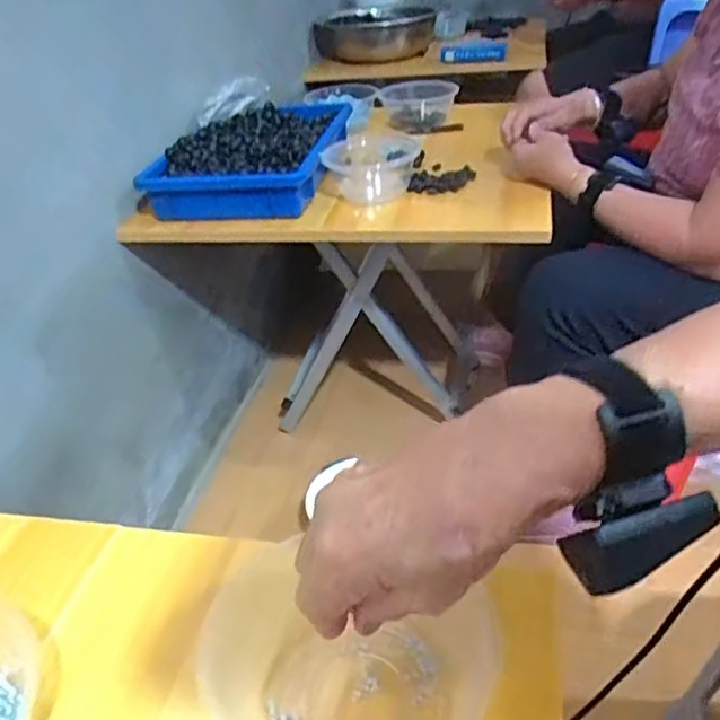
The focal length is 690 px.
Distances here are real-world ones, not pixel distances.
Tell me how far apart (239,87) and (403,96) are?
1.039 feet

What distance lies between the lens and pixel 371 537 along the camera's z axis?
292 mm

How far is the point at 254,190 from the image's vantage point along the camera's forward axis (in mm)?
934

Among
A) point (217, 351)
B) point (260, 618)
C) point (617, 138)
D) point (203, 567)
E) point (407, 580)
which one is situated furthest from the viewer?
point (217, 351)

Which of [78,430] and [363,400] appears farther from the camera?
[363,400]

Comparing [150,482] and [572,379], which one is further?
[150,482]

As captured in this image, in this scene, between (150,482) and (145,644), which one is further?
(150,482)

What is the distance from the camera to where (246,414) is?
4.431 feet

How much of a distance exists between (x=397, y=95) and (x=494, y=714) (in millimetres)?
1174

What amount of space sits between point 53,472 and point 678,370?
2.514 ft

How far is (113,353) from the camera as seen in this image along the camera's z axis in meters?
1.004

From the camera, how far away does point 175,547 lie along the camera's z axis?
0.471 metres

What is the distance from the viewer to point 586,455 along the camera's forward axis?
0.945ft

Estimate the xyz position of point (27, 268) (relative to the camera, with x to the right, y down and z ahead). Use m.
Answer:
(-0.393, -0.109, 0.811)

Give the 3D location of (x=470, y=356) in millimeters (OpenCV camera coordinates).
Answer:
(242, -9, 1505)

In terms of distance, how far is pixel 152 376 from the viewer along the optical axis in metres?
1.128

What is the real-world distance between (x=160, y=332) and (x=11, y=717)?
2.722ft

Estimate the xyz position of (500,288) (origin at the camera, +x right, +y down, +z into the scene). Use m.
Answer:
(0.297, -0.151, 1.450)

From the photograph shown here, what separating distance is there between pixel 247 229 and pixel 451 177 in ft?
1.027

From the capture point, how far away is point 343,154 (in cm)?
105.8

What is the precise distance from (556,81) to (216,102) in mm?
1032

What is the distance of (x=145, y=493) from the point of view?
1.110 m

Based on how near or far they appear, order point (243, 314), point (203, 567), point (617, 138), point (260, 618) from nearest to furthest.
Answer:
1. point (260, 618)
2. point (203, 567)
3. point (617, 138)
4. point (243, 314)
